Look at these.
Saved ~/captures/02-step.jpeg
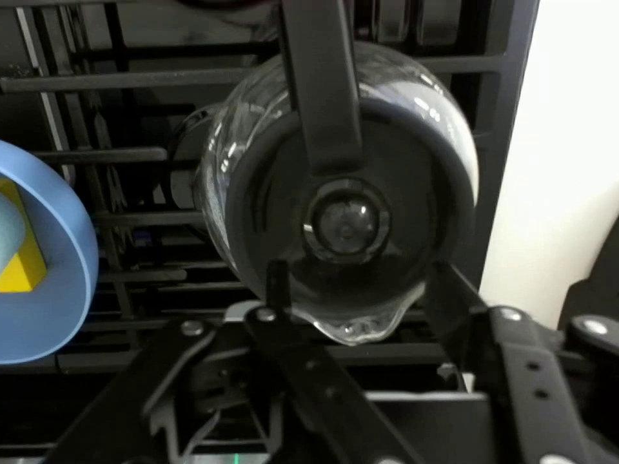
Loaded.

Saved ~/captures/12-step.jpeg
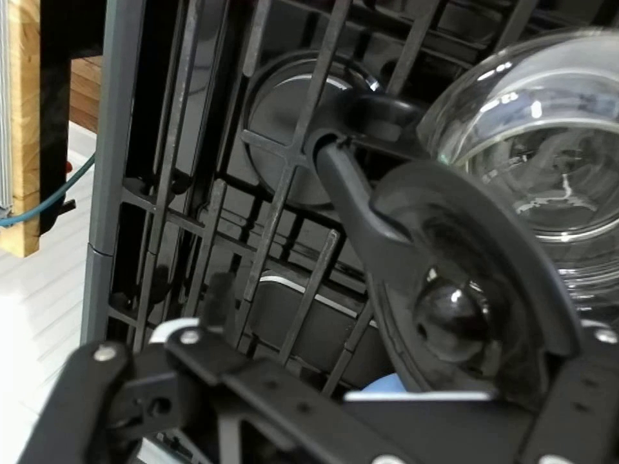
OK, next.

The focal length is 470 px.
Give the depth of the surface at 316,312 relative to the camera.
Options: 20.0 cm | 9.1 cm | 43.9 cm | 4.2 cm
43.9 cm
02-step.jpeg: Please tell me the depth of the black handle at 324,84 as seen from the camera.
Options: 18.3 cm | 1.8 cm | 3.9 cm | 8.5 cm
18.3 cm
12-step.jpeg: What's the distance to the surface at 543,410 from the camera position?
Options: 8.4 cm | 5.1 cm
8.4 cm
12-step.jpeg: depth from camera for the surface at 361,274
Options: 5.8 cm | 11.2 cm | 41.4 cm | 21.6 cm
41.4 cm
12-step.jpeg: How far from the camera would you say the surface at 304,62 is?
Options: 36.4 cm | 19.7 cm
36.4 cm
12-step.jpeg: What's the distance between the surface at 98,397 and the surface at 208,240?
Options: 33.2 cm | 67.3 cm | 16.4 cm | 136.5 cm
33.2 cm
